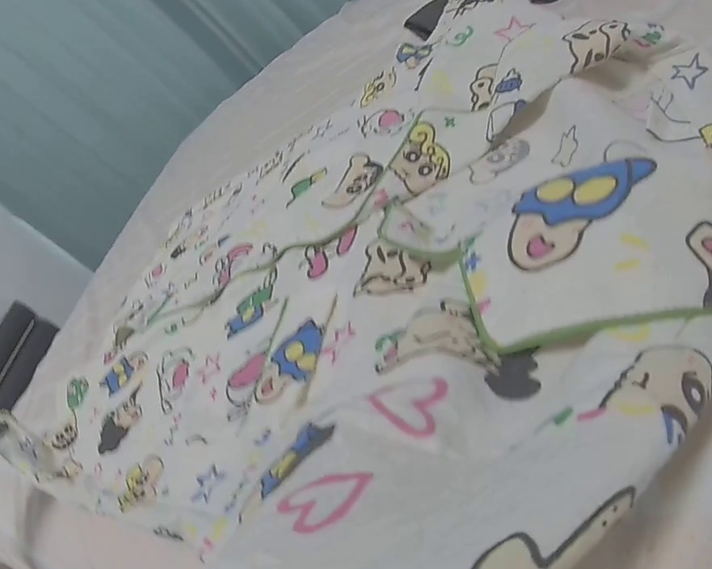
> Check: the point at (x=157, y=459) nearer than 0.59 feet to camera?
No.
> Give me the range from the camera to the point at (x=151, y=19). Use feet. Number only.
4.7
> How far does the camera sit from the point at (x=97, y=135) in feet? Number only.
5.7
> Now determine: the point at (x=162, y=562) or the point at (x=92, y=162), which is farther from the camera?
point at (x=92, y=162)
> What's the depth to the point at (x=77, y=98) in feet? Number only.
5.3
